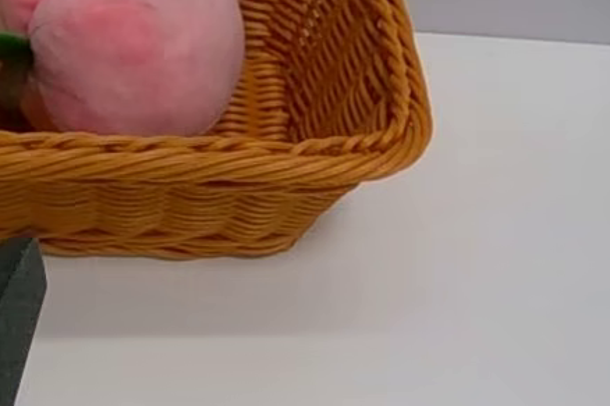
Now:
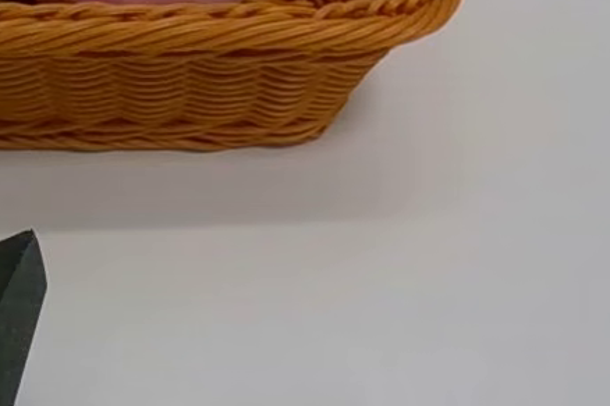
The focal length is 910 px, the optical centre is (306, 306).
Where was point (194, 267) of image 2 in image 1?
[164, 378]
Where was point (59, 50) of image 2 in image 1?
[43, 177]
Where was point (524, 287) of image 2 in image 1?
out of view
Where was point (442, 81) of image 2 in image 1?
[410, 193]
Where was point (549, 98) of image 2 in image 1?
[512, 213]
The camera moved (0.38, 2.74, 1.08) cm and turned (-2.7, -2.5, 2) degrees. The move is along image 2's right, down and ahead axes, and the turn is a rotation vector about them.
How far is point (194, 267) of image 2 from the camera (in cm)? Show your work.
In image 1: (164, 378)
Lens distortion: small
Without the rotation = (164, 378) rotated by (2.7, 2.5, -2) degrees = (207, 339)
Parallax in y = 339 - 267 = 72 px
Pixels from centre = 339 - 306 = 33 px
Depth = (focal length * move down - pixels from centre * move ahead) / parallax = (910 * 2.74 - 33 * 1.08) / 72 = (2493.4 - 35.64) / 72 = 2457.76 / 72 = 34.1 cm
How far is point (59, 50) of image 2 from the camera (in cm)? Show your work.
In image 1: (43, 177)
Lens distortion: small
Without the rotation = (43, 177) rotated by (2.7, 2.5, -2) degrees = (79, 143)
Parallax in y = 143 - 50 = 93 px
Pixels from centre = 143 - 306 = -163 px
Depth = (focal length * move down - pixels from centre * move ahead) / parallax = (910 * 2.74 - (-163) * 1.08) / 93 = (2493.4 - (-176.04)) / 93 = 2669.44 / 93 = 28.7 cm
